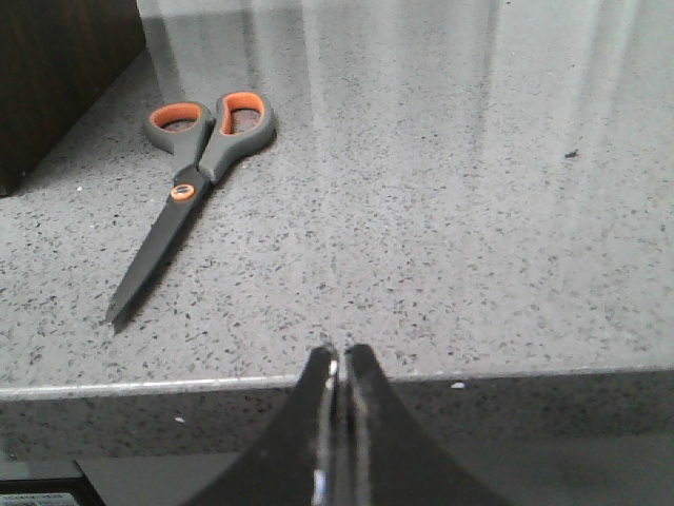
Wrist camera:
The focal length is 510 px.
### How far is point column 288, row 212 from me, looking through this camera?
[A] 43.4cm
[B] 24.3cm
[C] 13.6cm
B

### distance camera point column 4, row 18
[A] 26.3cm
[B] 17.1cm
A

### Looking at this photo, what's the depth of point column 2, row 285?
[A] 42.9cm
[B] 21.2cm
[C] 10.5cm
B

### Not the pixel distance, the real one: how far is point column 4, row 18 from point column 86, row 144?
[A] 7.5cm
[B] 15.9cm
A

